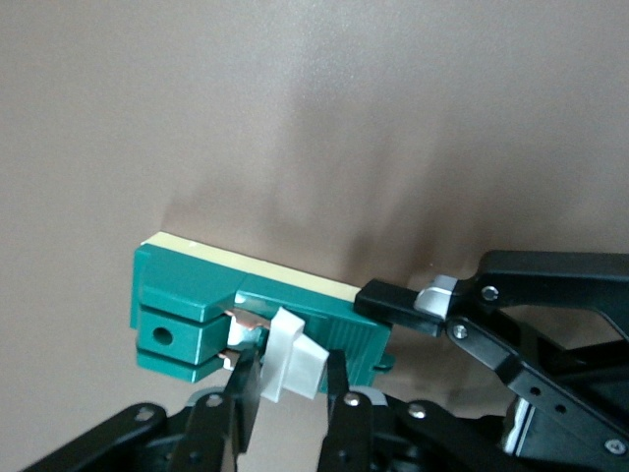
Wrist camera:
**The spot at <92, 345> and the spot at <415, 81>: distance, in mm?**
Approximately 221 mm.

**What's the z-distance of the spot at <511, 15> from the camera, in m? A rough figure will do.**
About 0.14 m from the camera.

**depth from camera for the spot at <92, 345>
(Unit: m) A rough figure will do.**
The depth is 0.22 m.

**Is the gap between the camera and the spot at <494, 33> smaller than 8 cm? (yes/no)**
No.

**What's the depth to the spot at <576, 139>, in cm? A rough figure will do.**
Roughly 15 cm.

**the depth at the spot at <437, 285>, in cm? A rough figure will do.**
15 cm or so.

